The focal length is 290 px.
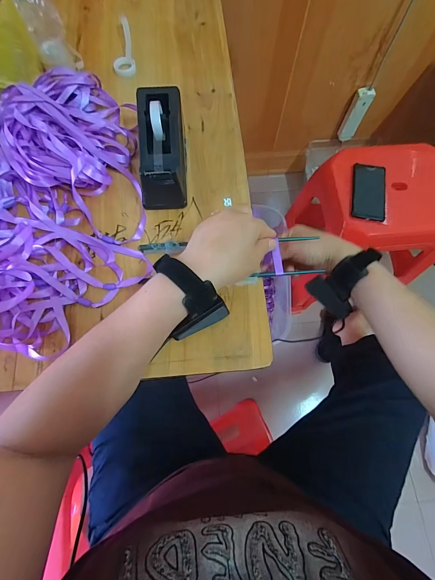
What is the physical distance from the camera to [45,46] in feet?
1.425

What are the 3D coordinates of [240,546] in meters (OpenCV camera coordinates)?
(0.018, 0.204, 0.228)

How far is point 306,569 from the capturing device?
209 millimetres

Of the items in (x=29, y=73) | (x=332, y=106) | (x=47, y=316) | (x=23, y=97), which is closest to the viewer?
(x=47, y=316)

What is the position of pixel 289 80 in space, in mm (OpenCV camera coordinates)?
(226, -655, 896)

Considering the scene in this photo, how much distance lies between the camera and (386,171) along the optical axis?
71.1cm

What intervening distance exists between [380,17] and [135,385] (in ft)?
3.565

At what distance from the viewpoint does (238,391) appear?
3.352 feet

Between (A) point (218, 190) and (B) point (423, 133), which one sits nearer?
(A) point (218, 190)

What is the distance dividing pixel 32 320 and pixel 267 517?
0.320m

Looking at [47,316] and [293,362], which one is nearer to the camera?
[47,316]

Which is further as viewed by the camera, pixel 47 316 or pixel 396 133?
pixel 396 133

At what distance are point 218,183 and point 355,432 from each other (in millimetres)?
444

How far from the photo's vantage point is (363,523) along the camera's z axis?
0.398m

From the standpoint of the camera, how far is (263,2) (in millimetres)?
727

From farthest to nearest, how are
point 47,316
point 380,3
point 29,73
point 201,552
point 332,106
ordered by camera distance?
point 332,106
point 380,3
point 29,73
point 47,316
point 201,552

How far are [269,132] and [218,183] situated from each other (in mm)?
786

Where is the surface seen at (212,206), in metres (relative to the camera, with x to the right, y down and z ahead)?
(-0.007, -0.117, 0.405)

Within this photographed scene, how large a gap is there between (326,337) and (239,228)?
2.826 ft

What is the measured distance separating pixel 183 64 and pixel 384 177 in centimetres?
52.1

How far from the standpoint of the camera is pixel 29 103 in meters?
0.397

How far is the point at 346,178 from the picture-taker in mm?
710

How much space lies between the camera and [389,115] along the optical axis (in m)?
1.055
